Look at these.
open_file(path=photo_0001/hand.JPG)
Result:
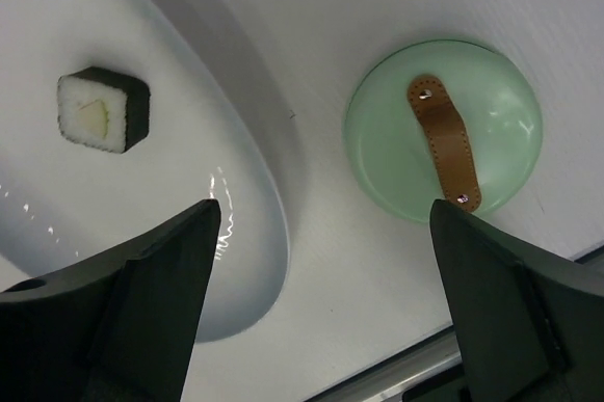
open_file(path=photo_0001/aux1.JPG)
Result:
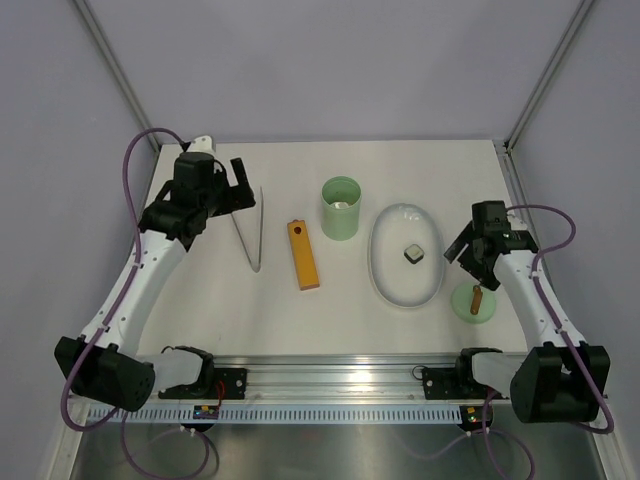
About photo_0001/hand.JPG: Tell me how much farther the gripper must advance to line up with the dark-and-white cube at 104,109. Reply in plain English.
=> Close to 80 millimeters.
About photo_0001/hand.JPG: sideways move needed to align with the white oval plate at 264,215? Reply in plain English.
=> Probably 37 millimeters to the left.
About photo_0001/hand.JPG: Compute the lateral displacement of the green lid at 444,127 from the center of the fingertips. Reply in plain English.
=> Maybe 57 millimeters to the right.
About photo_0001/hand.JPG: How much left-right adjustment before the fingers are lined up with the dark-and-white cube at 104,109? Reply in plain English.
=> Something like 119 millimeters to the left.
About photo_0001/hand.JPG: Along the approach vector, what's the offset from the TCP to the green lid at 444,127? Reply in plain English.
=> 55 millimeters or so.
